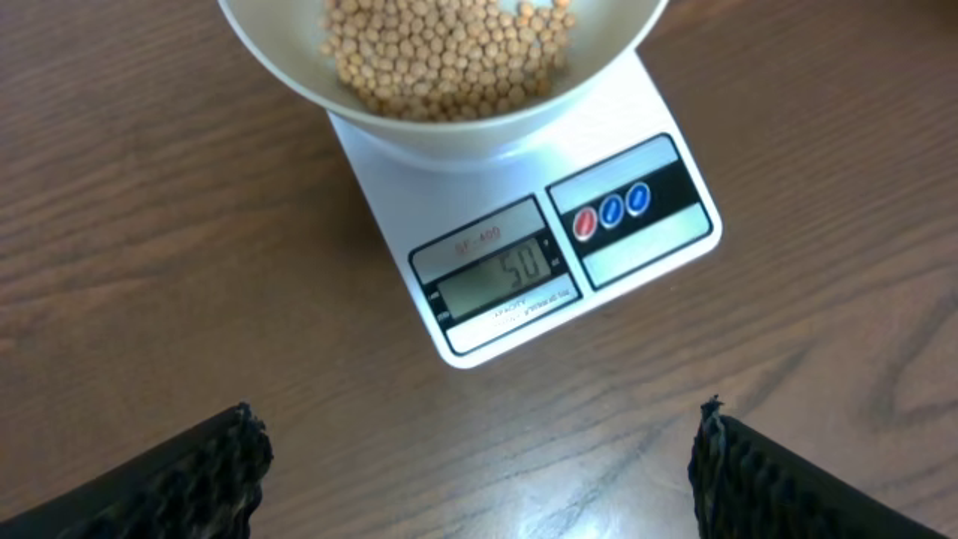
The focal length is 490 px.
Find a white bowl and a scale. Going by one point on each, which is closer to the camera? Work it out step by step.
White bowl: at (274, 24), depth ≈ 19.0 cm
Scale: at (536, 231), depth ≈ 23.3 cm
Compare the depths: 19.0 < 23.3
Closer to the camera: white bowl
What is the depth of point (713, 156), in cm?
25.7
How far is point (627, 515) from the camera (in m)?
0.23
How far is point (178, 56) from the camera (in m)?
0.27
